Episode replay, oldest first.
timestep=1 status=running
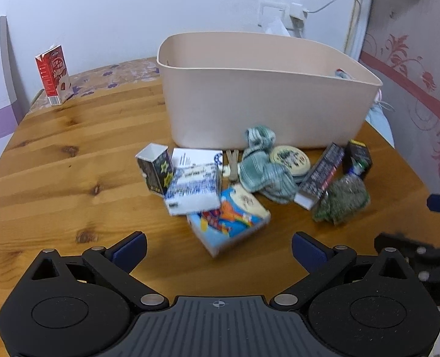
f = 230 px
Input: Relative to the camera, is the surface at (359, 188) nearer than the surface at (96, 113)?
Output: yes
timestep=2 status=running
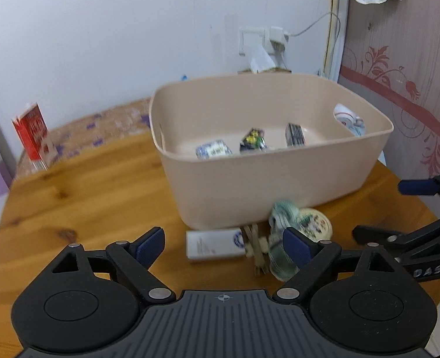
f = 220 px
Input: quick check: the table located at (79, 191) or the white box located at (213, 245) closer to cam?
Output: the white box
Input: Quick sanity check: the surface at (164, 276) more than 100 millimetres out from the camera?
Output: yes
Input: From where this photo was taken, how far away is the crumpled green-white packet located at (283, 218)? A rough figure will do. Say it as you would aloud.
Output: one hundred ninety-eight millimetres
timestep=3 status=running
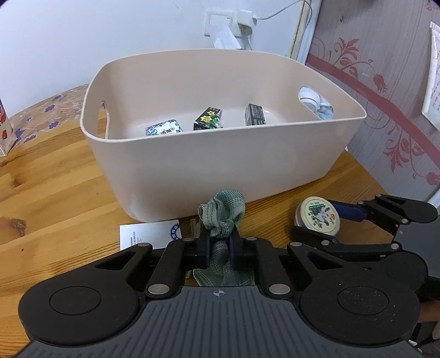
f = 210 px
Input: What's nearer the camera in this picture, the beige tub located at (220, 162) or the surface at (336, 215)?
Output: the beige tub located at (220, 162)
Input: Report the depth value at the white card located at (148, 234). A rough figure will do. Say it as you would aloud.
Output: one hundred eighty millimetres
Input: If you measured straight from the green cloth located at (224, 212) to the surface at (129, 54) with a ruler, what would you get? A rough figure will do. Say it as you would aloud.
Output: five hundred thirty-four millimetres
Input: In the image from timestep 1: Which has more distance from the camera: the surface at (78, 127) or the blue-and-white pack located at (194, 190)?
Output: the surface at (78, 127)
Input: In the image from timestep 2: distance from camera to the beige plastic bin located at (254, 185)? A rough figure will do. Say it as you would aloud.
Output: one hundred ninety-three millimetres
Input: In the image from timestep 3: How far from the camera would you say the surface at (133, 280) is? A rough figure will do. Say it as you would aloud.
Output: sixty-eight millimetres
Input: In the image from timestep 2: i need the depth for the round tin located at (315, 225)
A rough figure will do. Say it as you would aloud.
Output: two hundred twenty-nine millimetres
